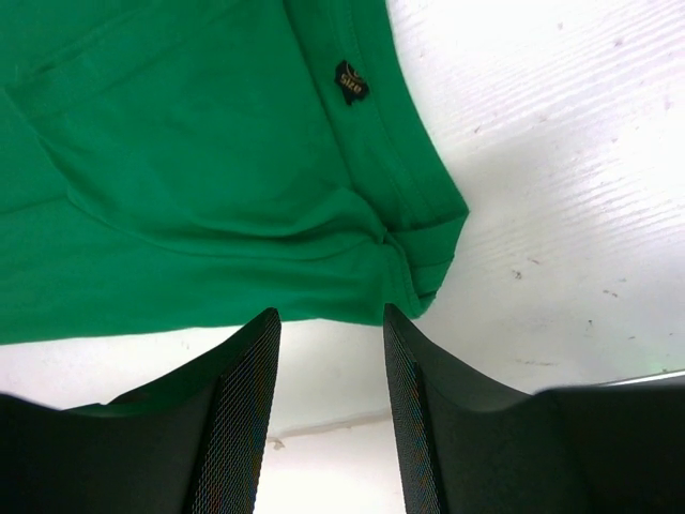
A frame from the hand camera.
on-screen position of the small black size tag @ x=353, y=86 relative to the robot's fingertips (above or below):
Above.
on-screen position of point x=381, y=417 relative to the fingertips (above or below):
Below.
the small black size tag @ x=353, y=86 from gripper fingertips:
10.7 cm.
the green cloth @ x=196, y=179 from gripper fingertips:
13.0 cm.
